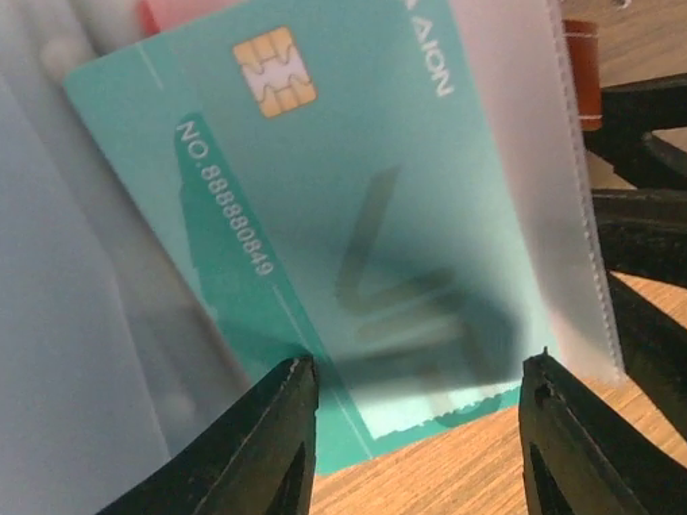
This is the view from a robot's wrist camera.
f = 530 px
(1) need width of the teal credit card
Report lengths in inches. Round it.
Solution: Around 2 inches.
